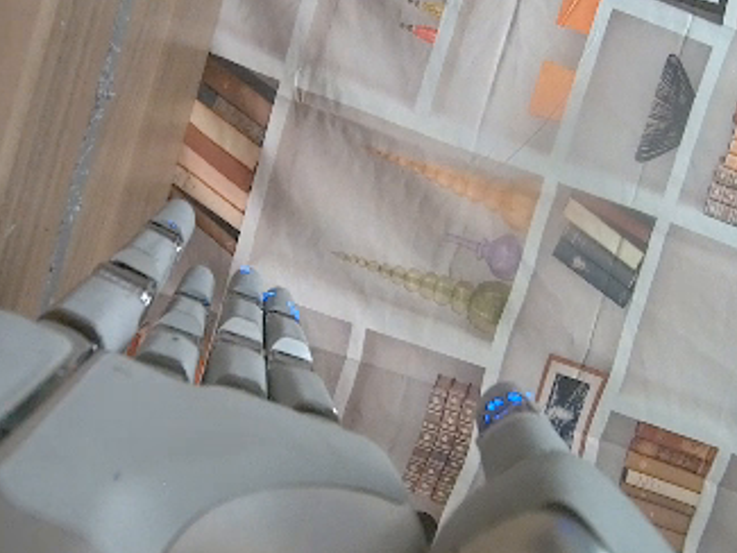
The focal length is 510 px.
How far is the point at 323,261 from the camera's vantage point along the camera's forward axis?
566 mm

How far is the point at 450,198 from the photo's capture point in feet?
1.932

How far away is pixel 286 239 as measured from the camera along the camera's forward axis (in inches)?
21.79

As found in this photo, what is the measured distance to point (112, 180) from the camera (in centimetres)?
32.1

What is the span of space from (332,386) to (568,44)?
0.435 m

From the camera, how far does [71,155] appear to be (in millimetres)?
245

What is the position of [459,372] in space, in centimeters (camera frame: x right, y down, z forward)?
(9.8, 10.2, 61.1)

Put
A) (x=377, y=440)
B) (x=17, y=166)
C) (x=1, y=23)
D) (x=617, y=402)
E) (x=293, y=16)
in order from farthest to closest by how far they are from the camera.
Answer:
(x=617, y=402)
(x=377, y=440)
(x=293, y=16)
(x=17, y=166)
(x=1, y=23)

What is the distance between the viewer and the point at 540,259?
2.026 feet

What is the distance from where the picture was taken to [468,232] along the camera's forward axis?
598 mm

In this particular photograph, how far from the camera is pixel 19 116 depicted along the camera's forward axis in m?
0.184

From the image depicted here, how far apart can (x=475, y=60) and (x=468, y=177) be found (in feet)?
0.390

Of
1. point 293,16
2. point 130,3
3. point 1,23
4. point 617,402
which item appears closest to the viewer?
point 1,23

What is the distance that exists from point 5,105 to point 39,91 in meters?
0.026

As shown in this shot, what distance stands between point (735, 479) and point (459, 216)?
1.476 feet

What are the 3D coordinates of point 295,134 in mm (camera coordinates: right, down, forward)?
(-83, -144, 547)

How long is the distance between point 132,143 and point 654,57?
57.0 centimetres

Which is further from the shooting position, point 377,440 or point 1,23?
point 377,440

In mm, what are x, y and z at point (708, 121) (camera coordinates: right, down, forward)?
(373, -163, 641)

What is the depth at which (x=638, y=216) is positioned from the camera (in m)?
0.636

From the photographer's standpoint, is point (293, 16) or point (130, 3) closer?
point (130, 3)

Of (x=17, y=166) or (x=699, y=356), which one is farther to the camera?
(x=699, y=356)

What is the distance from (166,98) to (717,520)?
0.768 metres
